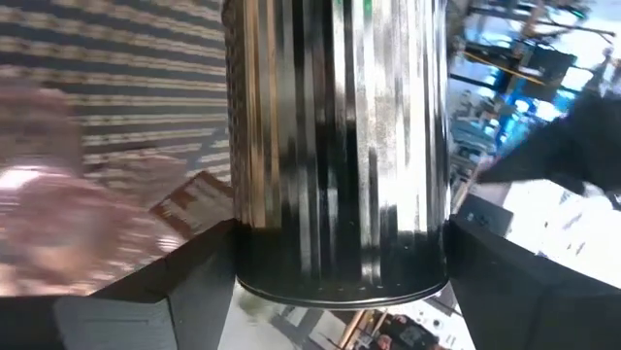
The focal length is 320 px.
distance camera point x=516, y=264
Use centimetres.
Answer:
Roughly 7 centimetres.
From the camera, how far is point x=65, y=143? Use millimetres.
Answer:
Looks like 161 millimetres.
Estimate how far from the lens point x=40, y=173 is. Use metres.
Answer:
It's about 0.16 metres away.
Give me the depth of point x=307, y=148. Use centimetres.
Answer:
I'd say 8 centimetres.
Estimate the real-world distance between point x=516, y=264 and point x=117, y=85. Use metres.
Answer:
Best guess: 0.19 metres.
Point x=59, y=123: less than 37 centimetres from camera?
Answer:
yep
